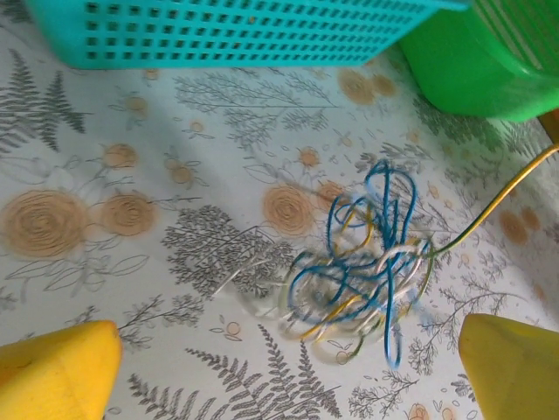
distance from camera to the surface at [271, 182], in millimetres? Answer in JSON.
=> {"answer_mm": 250}
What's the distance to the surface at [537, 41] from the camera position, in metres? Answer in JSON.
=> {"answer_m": 0.461}
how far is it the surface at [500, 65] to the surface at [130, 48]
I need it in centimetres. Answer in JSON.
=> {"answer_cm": 30.4}
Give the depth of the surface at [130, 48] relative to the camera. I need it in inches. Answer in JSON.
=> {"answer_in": 8.4}
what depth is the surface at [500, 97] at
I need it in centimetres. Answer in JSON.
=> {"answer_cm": 35.8}
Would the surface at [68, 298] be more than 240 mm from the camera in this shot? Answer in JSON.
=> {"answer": false}
